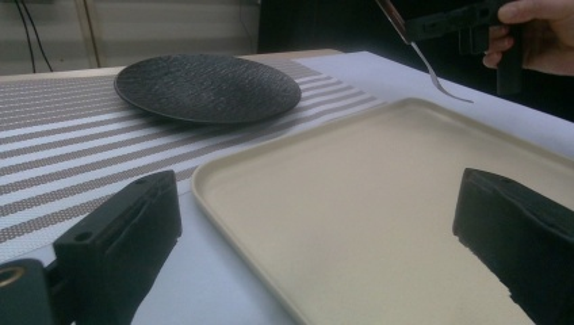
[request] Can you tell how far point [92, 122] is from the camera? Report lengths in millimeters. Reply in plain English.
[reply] Point [92, 122] lies at roughly 280 millimeters from the camera.
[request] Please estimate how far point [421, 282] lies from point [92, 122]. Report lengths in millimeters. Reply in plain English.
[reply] The distance of point [421, 282] from point [92, 122] is about 310 millimeters.
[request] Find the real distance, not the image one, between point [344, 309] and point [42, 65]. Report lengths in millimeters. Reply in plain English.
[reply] The real-world distance between point [344, 309] and point [42, 65] is approximately 1469 millimeters.
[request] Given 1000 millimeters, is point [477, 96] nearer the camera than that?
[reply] yep
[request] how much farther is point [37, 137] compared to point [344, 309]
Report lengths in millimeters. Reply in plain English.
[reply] Along the viewing axis, point [37, 137] lies beyond point [344, 309] by 86 millimeters.
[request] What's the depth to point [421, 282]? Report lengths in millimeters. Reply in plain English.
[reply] Point [421, 282] has a depth from the camera of 184 millimeters.
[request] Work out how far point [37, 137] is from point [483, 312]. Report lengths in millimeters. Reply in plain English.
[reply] Point [37, 137] and point [483, 312] are 356 millimeters apart.
